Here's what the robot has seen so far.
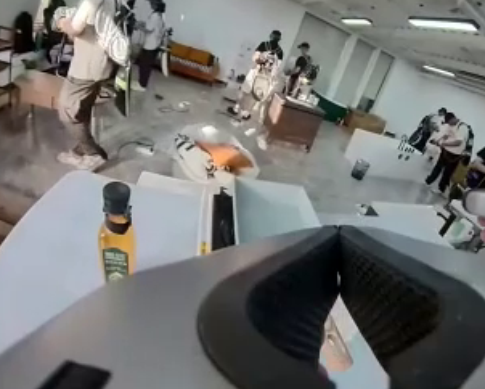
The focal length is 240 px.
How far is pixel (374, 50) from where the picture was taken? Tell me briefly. About 12.4 feet from the camera.
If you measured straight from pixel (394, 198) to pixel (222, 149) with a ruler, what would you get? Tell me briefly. Close to 8.5 feet.
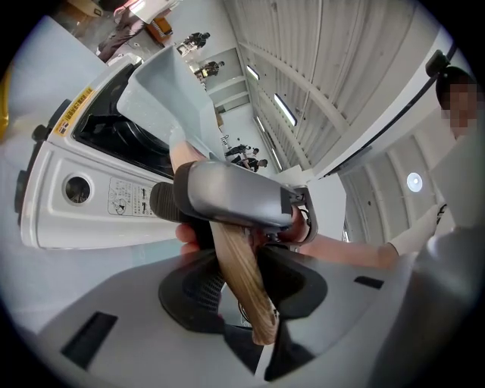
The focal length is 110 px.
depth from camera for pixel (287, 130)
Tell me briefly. Depth: 11.5 feet.
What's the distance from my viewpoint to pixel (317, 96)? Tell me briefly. The depth is 4.7 feet.
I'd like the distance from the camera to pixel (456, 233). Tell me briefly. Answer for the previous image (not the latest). Around 4.1 feet.
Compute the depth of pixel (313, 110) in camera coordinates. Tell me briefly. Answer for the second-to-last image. Pixel (313, 110) sits about 11.2 feet away.
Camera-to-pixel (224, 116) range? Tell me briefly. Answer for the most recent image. It's about 17.5 feet away.
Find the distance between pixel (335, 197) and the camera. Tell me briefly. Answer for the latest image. 10.7 feet or so.
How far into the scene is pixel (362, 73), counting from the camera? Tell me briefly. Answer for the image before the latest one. Somewhere near 13.5 feet.
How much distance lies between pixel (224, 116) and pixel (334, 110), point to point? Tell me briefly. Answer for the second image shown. 17.7 feet
